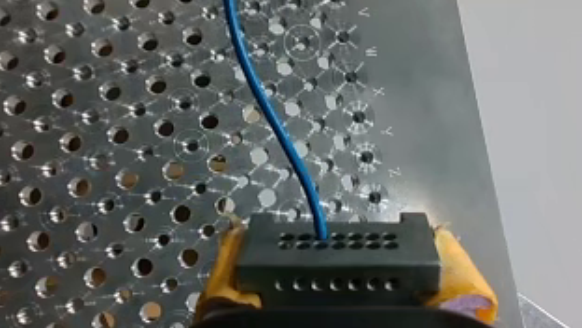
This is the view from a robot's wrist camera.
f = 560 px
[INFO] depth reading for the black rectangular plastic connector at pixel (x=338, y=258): 4.5 inches.
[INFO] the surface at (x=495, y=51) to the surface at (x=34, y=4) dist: 8.8 inches.
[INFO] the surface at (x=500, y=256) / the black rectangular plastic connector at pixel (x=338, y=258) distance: 7.4 inches.
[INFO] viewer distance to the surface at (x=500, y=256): 10.7 inches.
